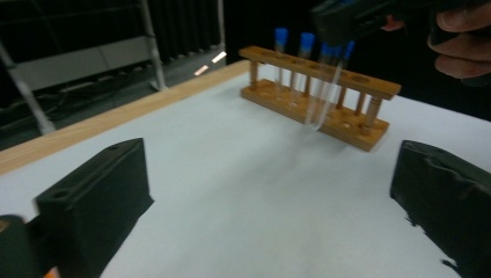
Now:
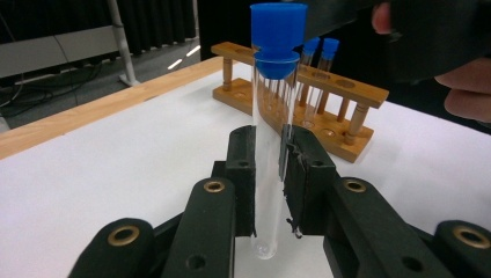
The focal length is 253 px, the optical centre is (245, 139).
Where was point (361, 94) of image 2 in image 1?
[375, 88]
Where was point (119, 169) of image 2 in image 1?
[163, 154]
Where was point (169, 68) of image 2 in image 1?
[196, 74]
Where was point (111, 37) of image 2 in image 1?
[144, 47]
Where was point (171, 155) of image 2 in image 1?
[206, 144]
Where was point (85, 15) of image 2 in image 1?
[121, 27]
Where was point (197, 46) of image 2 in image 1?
[222, 53]
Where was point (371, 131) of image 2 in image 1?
[386, 124]
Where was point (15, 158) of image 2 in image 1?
[81, 145]
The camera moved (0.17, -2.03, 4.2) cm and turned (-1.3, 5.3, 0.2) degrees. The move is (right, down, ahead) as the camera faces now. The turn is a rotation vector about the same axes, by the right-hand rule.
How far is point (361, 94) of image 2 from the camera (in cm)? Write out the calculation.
Same point in image 1: (375, 88)
Lens distortion: small
Corrected for the turn = (375, 88) rotated by (1.3, -5.3, -0.2) degrees = (347, 84)
Shift in x = 347 - 361 = -14 px
Pixels from centre = 347 - 245 = 102 px
Depth = (focal length * move right - pixels from centre * move ahead) / shift = (253 * 0.17 - 102 * 4.2) / (-14) = (43.01 - 428.4) / (-14) = -385.39 / (-14) = 27.5 cm
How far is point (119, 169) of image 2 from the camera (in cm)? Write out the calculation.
Same point in image 1: (163, 154)
Lens distortion: small
Corrected for the turn = (163, 154) rotated by (1.3, -5.3, -0.2) degrees = (136, 149)
Shift in y = 149 - 169 = -20 px
Pixels from centre = 149 - 139 = 10 px
Depth = (focal length * move down - pixels from centre * move ahead) / shift = (253 * (-2.03) - 10 * 4.2) / (-20) = (-513.59 - 42) / (-20) = -555.59 / (-20) = 27.8 cm
